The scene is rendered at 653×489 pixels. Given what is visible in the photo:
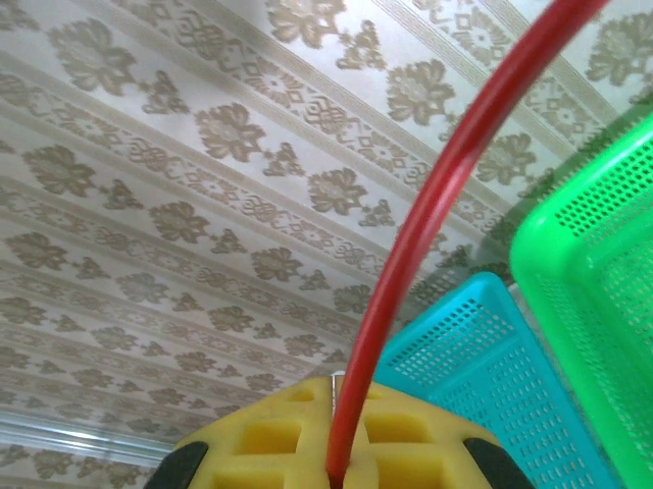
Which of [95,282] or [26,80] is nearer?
[26,80]

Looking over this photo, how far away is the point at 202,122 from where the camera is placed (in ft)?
1.32

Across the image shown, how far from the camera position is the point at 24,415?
777mm

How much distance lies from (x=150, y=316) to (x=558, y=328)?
54.1cm

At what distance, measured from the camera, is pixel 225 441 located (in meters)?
0.06

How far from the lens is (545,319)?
0.39 m

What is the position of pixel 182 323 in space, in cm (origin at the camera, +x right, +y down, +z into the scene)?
(-22.9, 12.3, 61.6)

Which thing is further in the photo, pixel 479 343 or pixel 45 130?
pixel 479 343

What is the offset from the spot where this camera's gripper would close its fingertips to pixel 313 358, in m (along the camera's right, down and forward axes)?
(-0.029, 0.164, 0.602)

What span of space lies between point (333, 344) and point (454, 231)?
0.29m

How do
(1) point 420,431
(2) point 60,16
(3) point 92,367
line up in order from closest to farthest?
(1) point 420,431 → (2) point 60,16 → (3) point 92,367

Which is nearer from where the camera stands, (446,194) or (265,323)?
(446,194)

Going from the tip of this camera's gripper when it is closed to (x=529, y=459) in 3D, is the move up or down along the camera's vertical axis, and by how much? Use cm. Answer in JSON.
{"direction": "down", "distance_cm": 20.7}

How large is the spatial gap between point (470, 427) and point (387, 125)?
1.254 ft

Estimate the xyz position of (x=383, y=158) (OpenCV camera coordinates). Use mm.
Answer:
(59, -95, 439)

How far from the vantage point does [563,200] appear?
0.44 m

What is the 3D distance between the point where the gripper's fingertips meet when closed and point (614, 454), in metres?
0.32

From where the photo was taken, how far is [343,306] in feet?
1.99

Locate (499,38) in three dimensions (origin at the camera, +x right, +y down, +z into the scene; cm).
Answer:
(15.5, -18.9, 36.1)

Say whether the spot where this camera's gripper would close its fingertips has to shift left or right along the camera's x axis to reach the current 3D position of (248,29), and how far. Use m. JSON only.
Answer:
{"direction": "left", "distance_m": 0.072}

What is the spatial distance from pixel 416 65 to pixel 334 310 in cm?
36.7

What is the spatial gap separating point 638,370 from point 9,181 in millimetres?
681

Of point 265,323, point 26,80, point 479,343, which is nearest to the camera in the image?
point 26,80

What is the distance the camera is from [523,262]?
1.478ft

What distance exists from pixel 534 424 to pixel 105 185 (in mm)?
558

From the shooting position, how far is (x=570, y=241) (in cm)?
46.1

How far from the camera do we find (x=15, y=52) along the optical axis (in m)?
0.35
